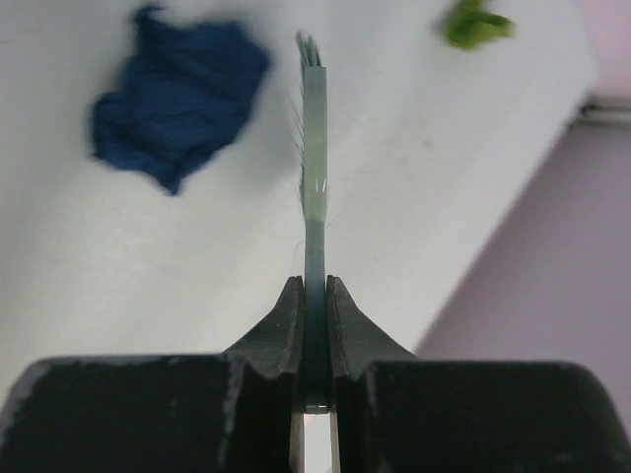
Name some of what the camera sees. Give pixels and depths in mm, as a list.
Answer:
- pale green brush (314, 148): 163 mm
- green scrap (477, 25): 330 mm

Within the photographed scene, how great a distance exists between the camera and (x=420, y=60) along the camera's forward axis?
343 millimetres

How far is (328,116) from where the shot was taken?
31.8 cm

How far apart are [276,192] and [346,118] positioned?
0.087 m

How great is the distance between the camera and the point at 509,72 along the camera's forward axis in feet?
1.319

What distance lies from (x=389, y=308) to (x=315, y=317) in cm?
34.3

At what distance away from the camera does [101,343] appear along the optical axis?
0.288m

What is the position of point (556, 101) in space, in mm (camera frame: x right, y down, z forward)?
(285, -165, 459)

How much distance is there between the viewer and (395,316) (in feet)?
1.445

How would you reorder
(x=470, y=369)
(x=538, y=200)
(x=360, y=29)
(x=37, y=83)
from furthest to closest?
1. (x=538, y=200)
2. (x=360, y=29)
3. (x=37, y=83)
4. (x=470, y=369)

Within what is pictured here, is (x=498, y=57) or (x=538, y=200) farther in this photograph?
(x=538, y=200)

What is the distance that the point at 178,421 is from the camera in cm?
3.1

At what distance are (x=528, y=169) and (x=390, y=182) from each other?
219mm

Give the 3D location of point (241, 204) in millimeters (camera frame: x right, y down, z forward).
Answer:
(-62, -27, 305)

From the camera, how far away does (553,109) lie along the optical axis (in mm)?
460

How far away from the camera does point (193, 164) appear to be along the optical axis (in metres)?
0.273

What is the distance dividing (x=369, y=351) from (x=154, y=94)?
0.235 metres

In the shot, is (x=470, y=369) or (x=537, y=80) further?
(x=537, y=80)
